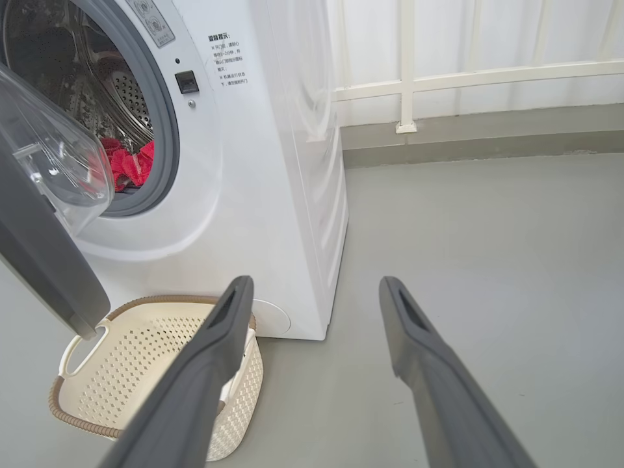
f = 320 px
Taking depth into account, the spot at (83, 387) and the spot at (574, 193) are 114 centimeters apart.
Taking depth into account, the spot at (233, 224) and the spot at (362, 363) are 33 centimeters apart.
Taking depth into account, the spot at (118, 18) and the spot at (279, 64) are 17 centimeters apart.
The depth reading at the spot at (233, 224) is 44 centimeters.
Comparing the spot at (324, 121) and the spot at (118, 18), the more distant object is the spot at (324, 121).
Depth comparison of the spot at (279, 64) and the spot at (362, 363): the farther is the spot at (362, 363).
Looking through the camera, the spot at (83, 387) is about 49 centimeters away.
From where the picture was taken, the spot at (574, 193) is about 82 centimeters away.
